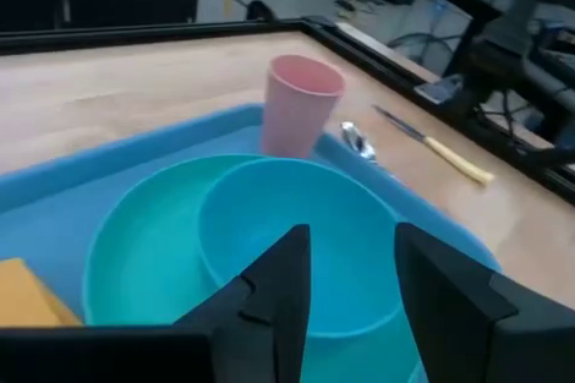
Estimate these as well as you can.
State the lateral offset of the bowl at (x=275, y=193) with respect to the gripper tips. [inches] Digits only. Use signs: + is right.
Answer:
-1.6
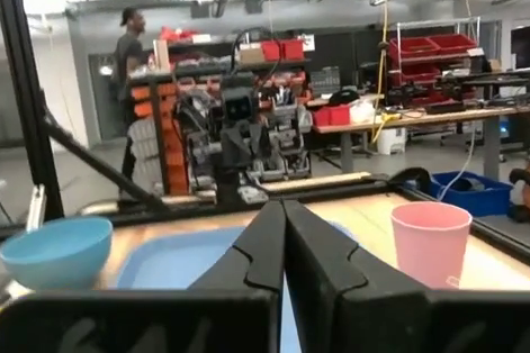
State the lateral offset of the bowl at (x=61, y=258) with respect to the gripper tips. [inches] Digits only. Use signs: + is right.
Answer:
-9.7
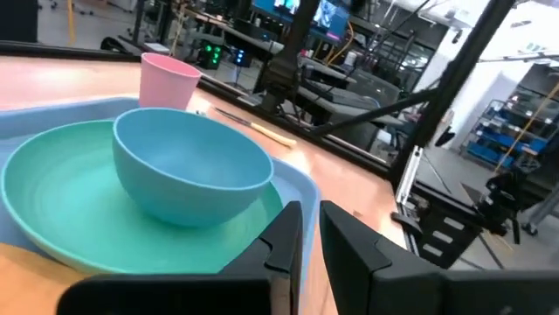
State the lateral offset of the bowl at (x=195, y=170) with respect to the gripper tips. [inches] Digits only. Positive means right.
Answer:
-4.3
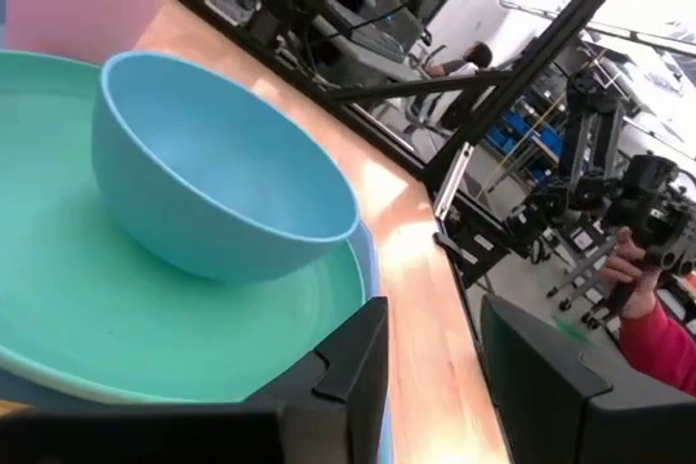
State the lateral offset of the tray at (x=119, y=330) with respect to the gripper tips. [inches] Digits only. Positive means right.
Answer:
-5.4
